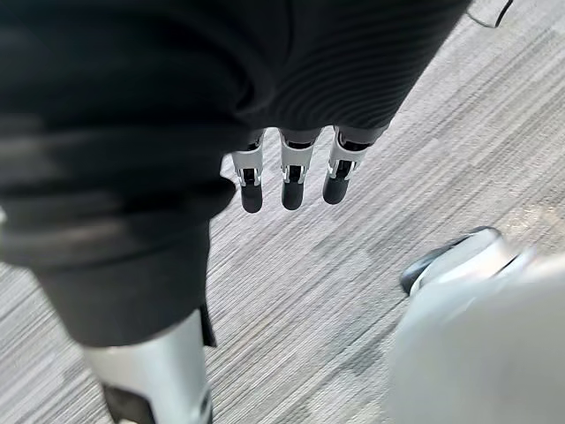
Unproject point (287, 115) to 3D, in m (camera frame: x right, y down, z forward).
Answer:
(0.004, -0.030, 0.075)

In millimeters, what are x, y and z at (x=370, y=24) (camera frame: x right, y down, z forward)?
(19, -39, 52)

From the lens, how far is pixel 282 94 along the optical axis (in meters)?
0.067

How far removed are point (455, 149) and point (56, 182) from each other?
69.0 centimetres

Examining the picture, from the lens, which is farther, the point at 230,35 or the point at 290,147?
the point at 290,147

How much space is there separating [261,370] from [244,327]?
93mm

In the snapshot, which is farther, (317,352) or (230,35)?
(317,352)

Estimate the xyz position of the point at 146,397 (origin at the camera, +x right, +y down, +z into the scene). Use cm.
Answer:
(-3.1, 4.3, 6.6)

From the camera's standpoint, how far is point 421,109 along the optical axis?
0.604 meters

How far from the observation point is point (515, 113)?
556 mm

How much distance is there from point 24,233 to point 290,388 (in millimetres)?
607

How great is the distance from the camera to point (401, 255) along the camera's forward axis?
0.549 metres

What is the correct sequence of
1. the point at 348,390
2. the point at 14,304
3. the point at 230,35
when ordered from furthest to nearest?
1. the point at 14,304
2. the point at 348,390
3. the point at 230,35

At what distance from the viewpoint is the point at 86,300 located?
0.053 m

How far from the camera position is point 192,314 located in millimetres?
66

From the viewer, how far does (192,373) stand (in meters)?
0.072

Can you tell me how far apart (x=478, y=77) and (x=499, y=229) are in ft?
1.132

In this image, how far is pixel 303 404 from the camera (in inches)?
21.02

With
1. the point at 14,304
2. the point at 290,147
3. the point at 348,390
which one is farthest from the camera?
the point at 14,304

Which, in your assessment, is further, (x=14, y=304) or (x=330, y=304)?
(x=14, y=304)

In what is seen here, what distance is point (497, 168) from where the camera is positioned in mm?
542

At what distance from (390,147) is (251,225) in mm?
366

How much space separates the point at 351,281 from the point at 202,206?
54.6 centimetres
